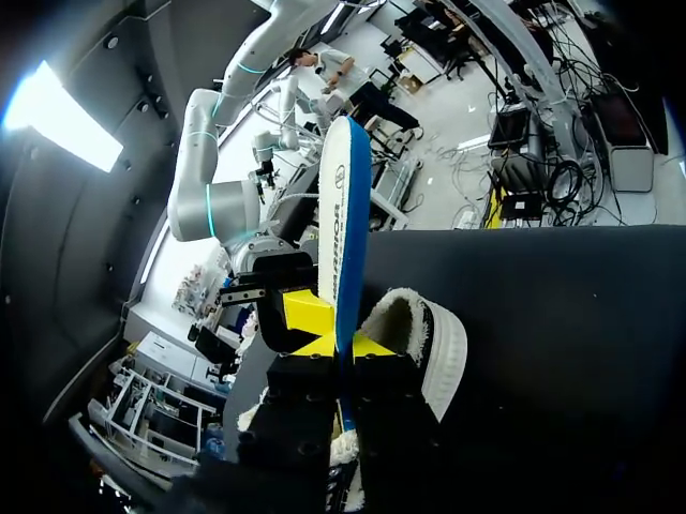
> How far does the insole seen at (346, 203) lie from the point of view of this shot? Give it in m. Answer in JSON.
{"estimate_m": 0.092}
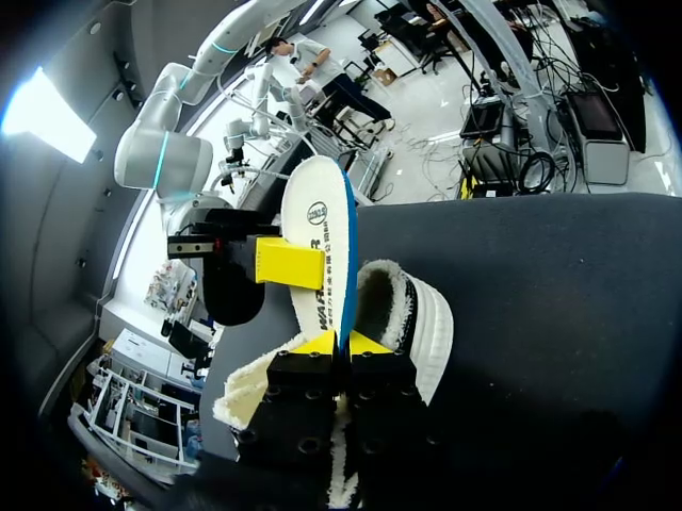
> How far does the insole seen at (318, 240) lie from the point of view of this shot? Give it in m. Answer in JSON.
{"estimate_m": 0.122}
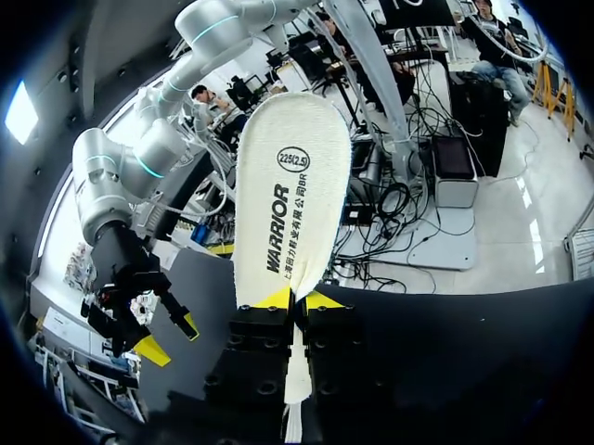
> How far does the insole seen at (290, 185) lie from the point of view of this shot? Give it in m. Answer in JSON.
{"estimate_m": 0.104}
